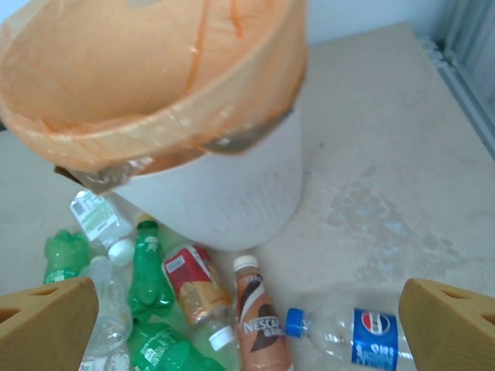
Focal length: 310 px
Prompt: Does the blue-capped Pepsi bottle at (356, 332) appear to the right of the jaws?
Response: yes

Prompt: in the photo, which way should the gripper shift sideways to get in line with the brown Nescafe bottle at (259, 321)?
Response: right

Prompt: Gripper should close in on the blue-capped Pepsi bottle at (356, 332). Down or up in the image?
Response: down

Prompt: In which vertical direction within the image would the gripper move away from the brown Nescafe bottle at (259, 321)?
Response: up

